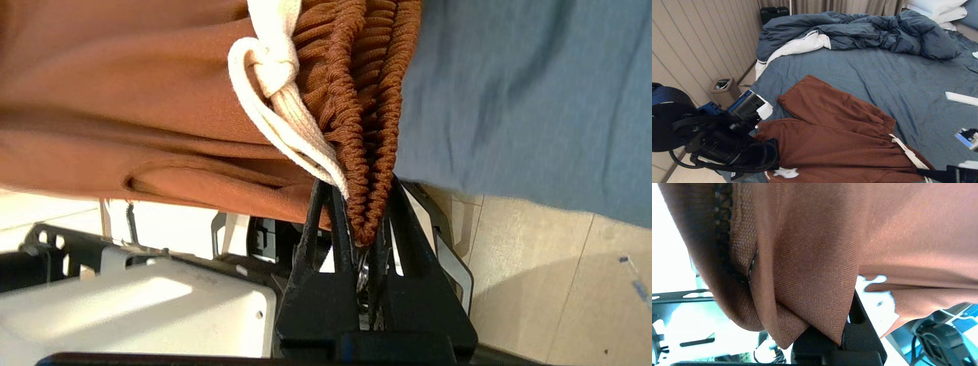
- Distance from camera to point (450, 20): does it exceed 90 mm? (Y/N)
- Y
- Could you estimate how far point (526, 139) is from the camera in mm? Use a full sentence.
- Point (526, 139) is at a depth of 174 mm.
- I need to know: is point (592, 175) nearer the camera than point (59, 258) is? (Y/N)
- Y
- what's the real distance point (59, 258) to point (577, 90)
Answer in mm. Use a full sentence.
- The direct distance between point (59, 258) and point (577, 90) works out to 623 mm.
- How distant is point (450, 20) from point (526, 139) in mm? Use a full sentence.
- As the crow flies, point (526, 139) to point (450, 20) is 75 mm.
